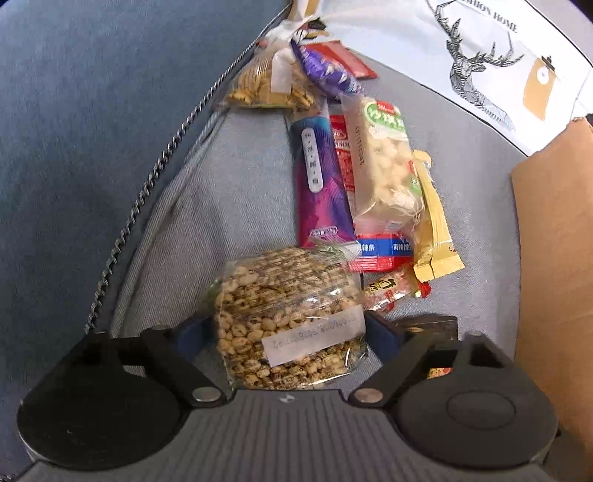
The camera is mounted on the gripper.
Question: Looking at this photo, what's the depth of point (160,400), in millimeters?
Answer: Approximately 55 mm.

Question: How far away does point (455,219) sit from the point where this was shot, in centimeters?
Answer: About 21 cm from the camera.

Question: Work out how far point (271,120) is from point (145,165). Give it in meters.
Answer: About 0.12 m.

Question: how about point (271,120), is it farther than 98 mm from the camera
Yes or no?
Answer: yes

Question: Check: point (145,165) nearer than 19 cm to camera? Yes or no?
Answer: yes

